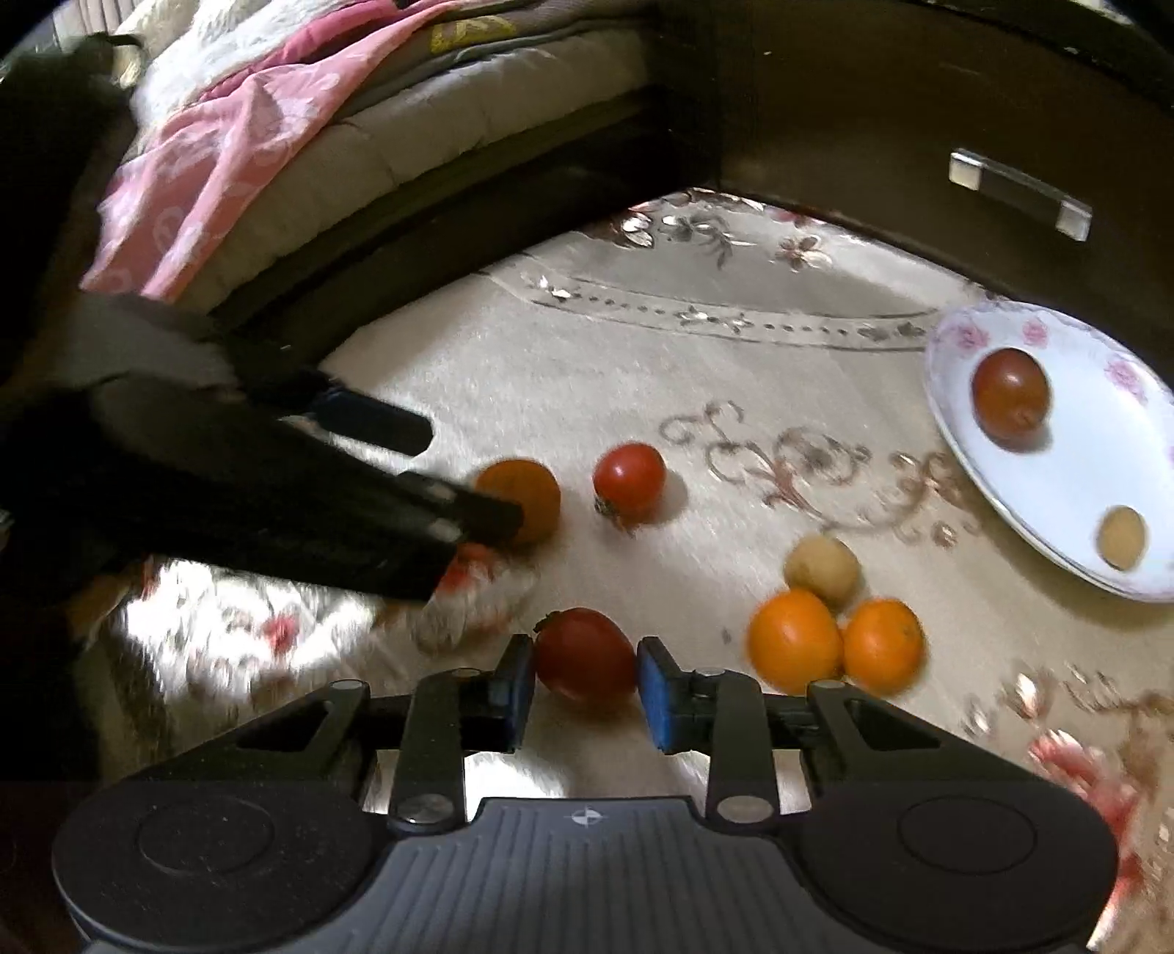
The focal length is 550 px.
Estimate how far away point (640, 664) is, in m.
0.129
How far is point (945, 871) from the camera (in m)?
0.039
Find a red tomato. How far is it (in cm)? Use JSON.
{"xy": [585, 657], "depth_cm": 13.3}
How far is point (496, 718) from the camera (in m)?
0.092
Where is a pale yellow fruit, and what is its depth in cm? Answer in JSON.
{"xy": [821, 564], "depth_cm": 16.8}
